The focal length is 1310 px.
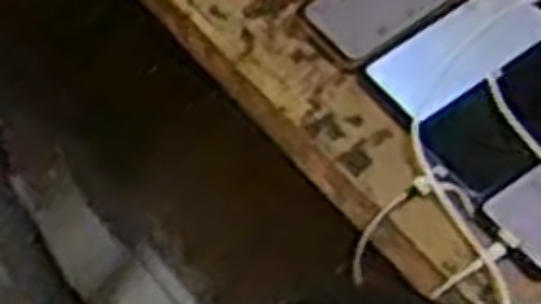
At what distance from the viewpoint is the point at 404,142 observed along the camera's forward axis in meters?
1.034

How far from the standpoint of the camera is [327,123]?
3.481ft

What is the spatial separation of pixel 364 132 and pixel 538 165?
141 millimetres

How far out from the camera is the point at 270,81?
1.088m

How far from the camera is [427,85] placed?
107.2cm

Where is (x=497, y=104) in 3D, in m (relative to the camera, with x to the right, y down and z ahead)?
(0.179, -0.038, 1.025)

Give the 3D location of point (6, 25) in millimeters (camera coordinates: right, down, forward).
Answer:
(-394, -189, 1958)

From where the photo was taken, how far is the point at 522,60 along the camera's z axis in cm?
107.7

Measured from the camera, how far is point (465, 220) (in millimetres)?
986

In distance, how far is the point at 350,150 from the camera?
1035 mm

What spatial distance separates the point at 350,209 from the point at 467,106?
130mm

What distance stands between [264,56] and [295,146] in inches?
3.13

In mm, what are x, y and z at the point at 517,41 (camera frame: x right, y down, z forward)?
(206, -92, 1087)

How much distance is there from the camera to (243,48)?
1100mm

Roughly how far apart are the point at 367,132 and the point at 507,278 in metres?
0.166

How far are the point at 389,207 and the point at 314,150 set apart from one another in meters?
0.096

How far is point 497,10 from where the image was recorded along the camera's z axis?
1.104 meters
